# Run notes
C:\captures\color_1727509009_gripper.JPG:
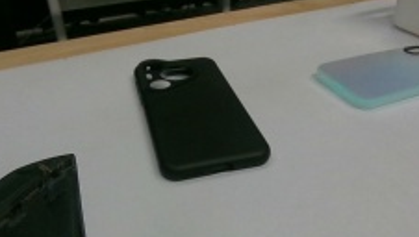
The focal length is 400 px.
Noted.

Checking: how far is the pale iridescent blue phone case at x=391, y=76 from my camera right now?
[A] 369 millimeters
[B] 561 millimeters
A
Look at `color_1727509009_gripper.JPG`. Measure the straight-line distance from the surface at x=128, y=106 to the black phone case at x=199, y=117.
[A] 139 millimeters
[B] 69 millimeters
B
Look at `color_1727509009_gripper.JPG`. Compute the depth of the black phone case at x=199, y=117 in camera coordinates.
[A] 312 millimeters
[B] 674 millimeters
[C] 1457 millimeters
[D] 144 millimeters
A
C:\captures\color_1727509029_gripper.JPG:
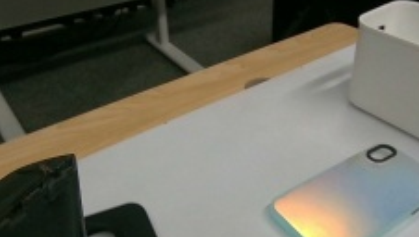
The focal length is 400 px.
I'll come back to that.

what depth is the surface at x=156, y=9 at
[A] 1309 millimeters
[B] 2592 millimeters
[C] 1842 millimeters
C
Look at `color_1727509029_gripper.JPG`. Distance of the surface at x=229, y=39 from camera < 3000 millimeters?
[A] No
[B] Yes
B
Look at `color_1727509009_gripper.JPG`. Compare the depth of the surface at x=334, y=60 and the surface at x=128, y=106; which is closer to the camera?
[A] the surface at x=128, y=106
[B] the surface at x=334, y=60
A
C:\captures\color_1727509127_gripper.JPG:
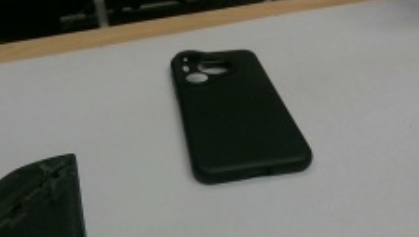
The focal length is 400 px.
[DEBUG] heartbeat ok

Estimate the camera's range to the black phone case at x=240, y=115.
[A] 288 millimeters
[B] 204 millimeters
A
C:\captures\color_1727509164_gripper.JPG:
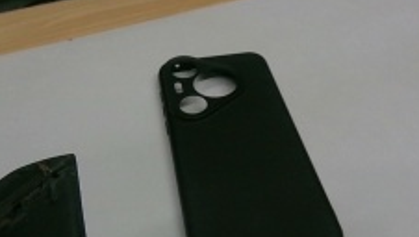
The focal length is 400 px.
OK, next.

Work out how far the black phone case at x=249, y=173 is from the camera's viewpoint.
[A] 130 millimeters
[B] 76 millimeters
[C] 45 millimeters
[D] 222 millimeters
D
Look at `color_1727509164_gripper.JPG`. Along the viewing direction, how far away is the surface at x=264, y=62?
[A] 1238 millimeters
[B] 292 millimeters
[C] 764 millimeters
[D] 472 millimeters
B
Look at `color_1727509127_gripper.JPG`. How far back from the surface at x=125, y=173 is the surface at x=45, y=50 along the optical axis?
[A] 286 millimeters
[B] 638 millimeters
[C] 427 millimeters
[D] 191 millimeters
D
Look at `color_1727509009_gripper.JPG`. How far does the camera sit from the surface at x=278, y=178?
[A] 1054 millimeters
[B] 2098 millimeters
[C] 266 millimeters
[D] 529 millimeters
C
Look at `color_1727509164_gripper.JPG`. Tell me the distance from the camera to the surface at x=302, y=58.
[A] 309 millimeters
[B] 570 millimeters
A
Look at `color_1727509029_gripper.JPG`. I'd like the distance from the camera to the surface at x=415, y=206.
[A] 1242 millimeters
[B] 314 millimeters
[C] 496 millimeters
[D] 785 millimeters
B
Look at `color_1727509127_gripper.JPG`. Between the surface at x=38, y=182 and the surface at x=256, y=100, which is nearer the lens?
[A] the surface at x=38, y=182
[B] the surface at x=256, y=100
A
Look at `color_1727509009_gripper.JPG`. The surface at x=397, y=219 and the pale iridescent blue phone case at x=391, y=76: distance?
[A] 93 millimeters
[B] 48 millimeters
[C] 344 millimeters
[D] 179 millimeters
D
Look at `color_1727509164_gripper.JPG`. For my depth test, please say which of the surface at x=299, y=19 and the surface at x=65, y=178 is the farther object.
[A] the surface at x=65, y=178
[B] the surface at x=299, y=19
B
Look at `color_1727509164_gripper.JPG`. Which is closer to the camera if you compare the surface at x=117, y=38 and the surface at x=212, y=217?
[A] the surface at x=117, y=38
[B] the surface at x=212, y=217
B
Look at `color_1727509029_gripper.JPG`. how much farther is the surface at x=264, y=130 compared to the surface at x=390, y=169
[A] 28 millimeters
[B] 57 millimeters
B
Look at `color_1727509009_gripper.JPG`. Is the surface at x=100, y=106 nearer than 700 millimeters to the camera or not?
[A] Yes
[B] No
A
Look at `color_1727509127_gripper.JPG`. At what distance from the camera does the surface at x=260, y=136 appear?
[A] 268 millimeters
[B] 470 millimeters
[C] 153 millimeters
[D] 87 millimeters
A
